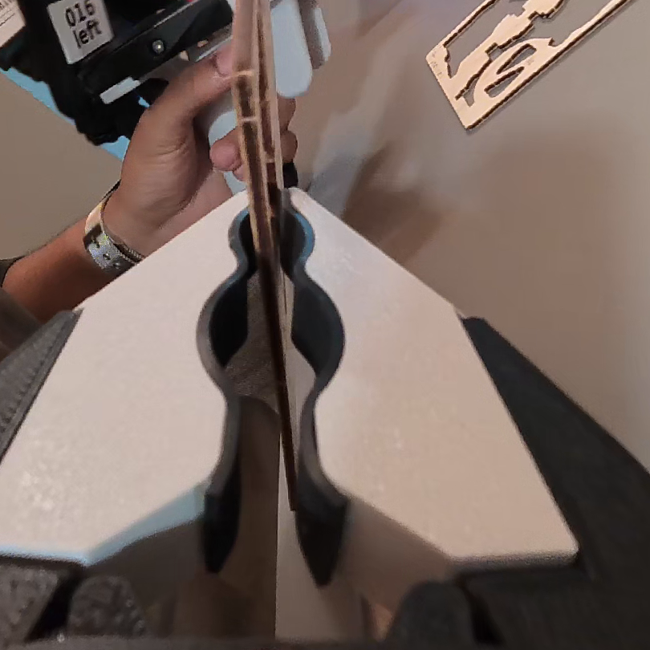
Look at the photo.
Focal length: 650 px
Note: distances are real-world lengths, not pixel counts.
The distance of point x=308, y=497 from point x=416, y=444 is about 1.5 cm.
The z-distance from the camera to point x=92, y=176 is 374.8 cm.
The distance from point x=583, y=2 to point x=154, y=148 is 20.5 cm.
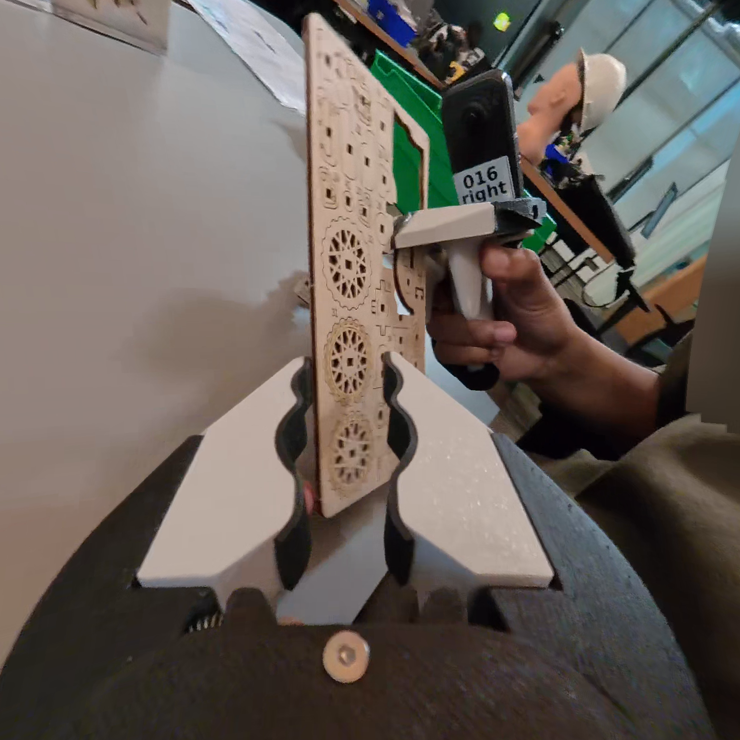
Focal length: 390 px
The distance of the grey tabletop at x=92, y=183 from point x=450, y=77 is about 368.8 cm.
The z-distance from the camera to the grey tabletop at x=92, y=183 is 21.3 cm.
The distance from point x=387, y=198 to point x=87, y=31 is 32.1 cm.
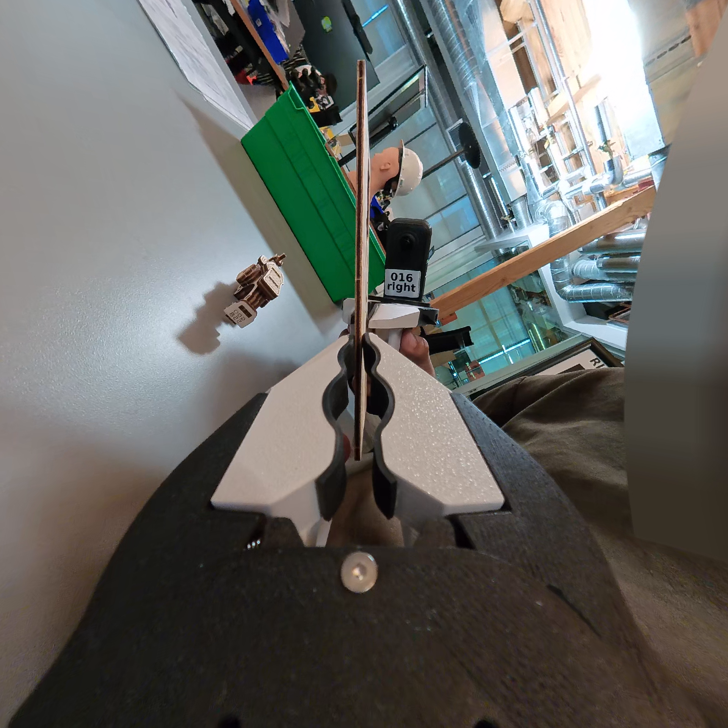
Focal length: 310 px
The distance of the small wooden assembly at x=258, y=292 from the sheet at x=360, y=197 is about 10.4 cm.
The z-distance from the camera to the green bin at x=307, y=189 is 44.4 cm.
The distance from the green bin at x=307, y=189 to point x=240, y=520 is 48.1 cm.
